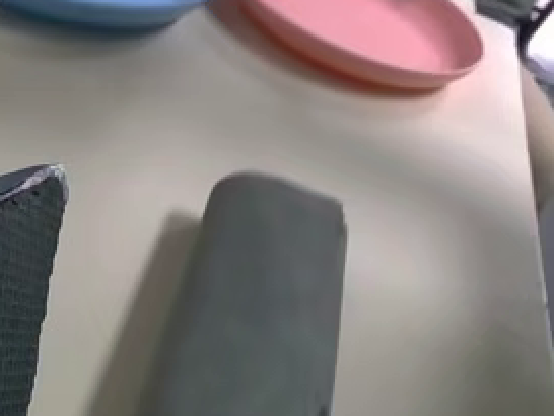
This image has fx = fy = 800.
- Is the pink plate located at (364, 29) nearer than 24 centimetres to the camera or not? Reply YES or NO.
- NO
- i need the depth for point (47, 37)
- Somewhere near 40.8 centimetres.
- Measured from the camera, is point (337, 317) farther than point (191, 45)? Reply YES or NO.
- NO
- Check: point (274, 78) nearer than 110 centimetres to camera? Reply YES or NO.
- YES
